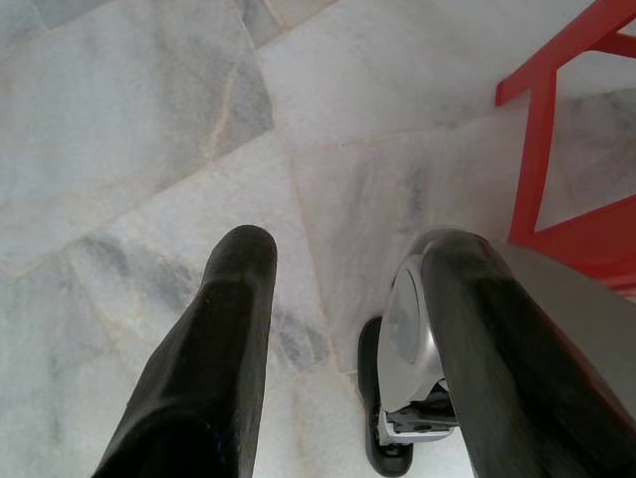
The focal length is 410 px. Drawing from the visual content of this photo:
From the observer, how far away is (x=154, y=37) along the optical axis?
64.1cm

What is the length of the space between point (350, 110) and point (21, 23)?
0.553m

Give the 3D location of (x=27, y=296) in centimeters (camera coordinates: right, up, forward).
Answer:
(-42.9, -8.5, 59.6)

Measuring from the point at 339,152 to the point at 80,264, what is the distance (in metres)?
0.418

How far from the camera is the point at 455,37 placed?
622 mm

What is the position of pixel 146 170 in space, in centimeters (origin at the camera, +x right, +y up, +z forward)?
(-25.9, 10.4, 61.2)

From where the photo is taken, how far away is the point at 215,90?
62.3 cm

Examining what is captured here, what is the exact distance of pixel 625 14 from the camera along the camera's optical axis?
14.97 inches

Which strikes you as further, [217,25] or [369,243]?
[217,25]

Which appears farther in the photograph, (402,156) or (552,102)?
(402,156)

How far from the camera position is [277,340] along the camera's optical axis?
1.867 feet

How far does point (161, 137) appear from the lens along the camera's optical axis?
0.617 meters

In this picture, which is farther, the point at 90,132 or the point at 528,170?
the point at 90,132

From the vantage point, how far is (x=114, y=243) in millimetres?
600

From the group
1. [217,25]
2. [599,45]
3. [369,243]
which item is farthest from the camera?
[217,25]

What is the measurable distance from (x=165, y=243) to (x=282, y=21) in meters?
0.391

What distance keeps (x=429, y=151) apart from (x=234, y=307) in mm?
576

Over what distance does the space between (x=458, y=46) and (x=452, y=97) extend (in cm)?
8.6

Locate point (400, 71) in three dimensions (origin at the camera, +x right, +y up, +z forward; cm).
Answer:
(12.6, 25.6, 61.7)

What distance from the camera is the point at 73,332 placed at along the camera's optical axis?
0.586 m

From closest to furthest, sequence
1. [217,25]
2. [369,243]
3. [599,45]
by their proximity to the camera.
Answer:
[599,45] → [369,243] → [217,25]

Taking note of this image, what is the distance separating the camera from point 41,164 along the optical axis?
621mm

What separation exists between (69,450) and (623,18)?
83.5cm
